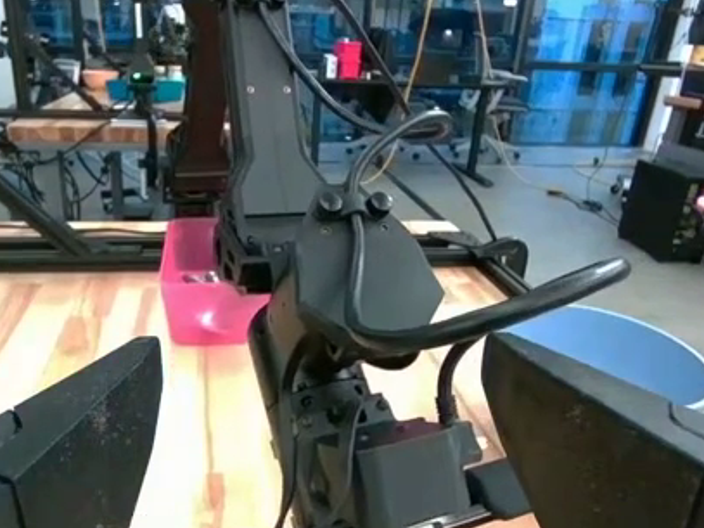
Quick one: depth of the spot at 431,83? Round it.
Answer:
about 4.18 m
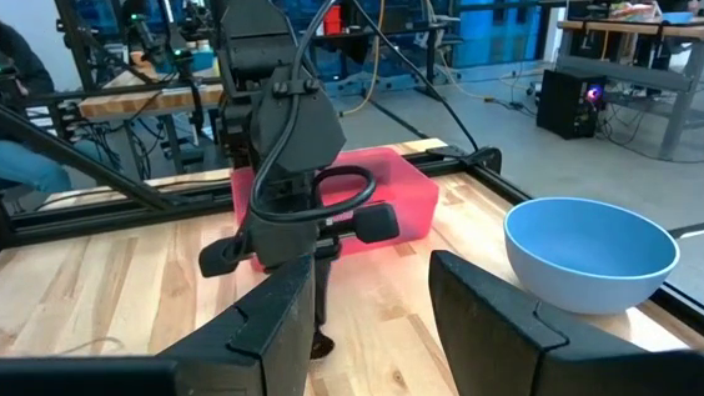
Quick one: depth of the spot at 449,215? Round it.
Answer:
about 0.59 m
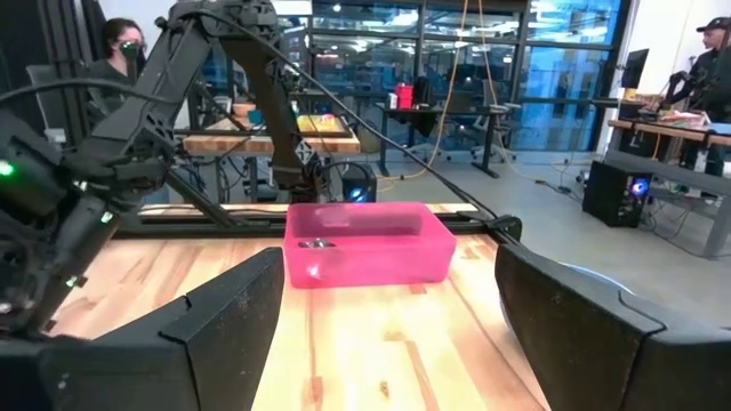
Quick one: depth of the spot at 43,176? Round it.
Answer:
about 0.29 m
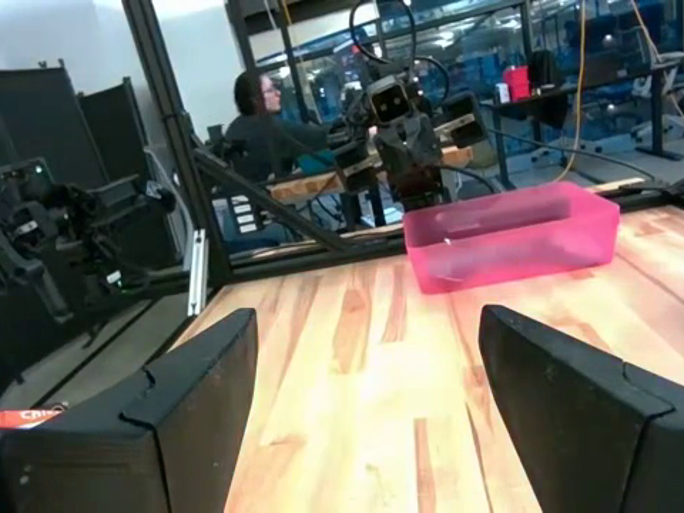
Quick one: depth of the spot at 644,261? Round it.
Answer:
about 0.54 m
